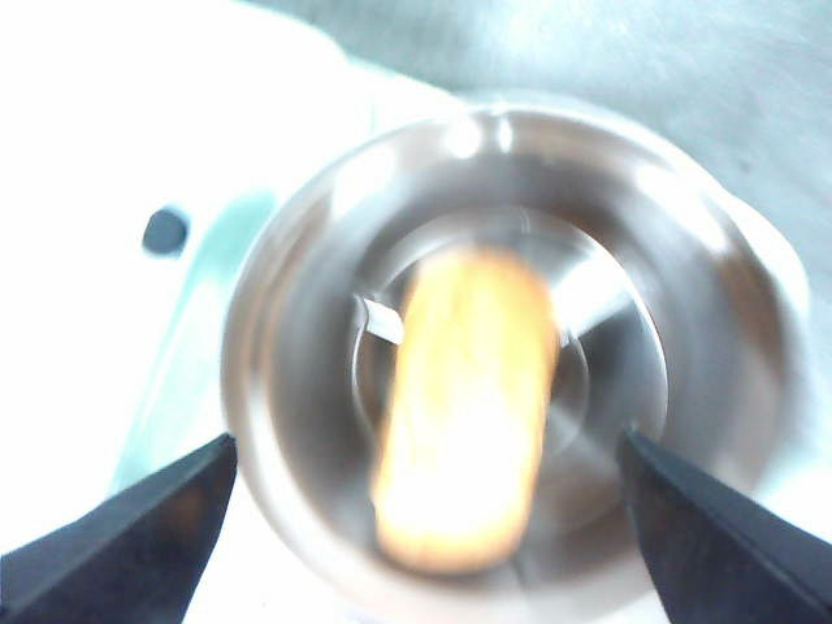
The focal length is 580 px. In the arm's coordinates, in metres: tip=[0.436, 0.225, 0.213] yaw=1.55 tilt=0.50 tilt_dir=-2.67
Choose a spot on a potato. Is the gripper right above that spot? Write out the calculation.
Potato: pixel (466, 403)
Where the gripper would land: (466, 425)
Offset right in the picture: about 0.000 m
Offset up in the picture: about 0.006 m
Picture right, in the arm's axes = (cos(yaw), sin(yaw)) = (cos(1.55), sin(1.55)) = (0.021, 1.000)
Picture up, in the arm's axes = (-sin(yaw), cos(yaw)) = (-1.000, 0.021)
Move = offset right * picture right + offset up * picture up = 0.000 * (0.021, 1.000) + 0.006 * (-1.000, 0.021) = (-0.006, 0.000) m
Goal = tip + move = (0.436, 0.225) + (-0.006, 0.000) = (0.430, 0.225) m
Length of the move = sqrt((-0.006)^2 + 0.000^2) = 0.006 m
Lined up (within 0.02 m)? 0.006 < 0.02, so yes
